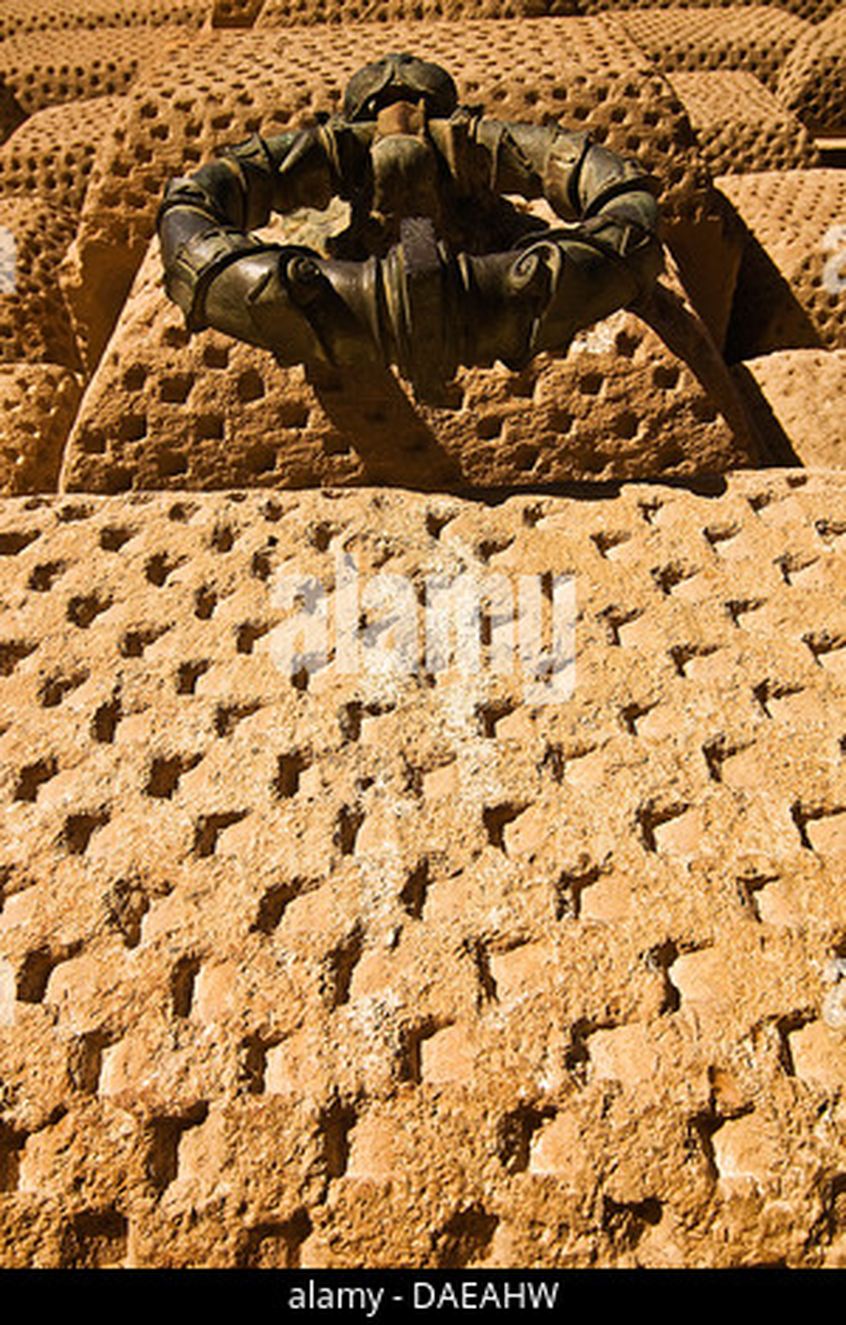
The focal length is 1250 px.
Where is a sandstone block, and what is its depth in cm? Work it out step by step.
Position in the image: (379, 418)
Edges: (80, 413), (740, 413)
Size in the image = 740 - 80 = 660 px
Physical size: about 75.0 cm
Depth = focal length * physical size / size in the image = 1250 * 75.0 / 660 = 142.0 cm
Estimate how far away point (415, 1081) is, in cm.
94.7
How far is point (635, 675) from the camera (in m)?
1.159
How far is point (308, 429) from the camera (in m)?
1.409
